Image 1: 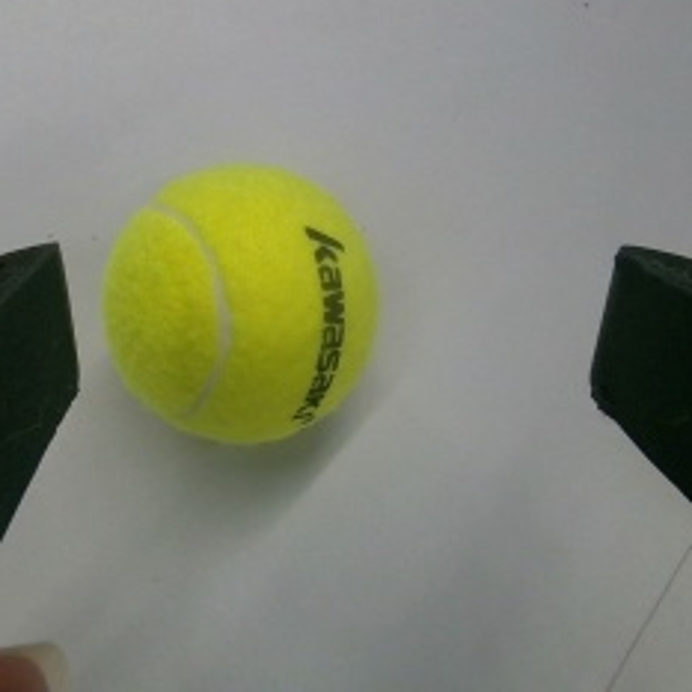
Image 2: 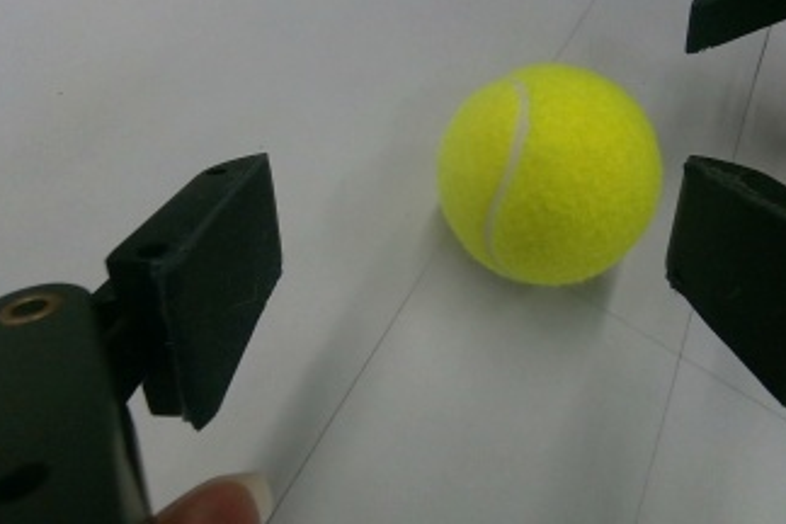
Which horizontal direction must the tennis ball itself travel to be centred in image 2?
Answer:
Left.
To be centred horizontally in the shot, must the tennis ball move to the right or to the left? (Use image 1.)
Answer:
Right.
